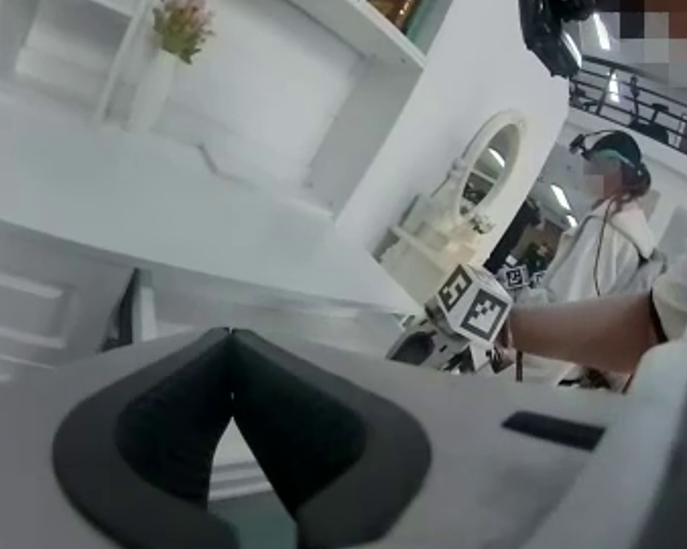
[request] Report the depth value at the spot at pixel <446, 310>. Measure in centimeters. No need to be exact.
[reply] 43 centimeters
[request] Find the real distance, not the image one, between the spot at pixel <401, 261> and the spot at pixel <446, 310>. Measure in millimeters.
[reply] 1093 millimeters
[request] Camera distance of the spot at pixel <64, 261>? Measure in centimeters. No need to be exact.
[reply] 24 centimeters
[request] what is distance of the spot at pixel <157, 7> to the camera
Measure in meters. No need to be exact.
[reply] 0.44 meters
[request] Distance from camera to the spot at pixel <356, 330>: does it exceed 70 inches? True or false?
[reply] False
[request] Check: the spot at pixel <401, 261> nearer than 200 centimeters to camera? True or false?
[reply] True
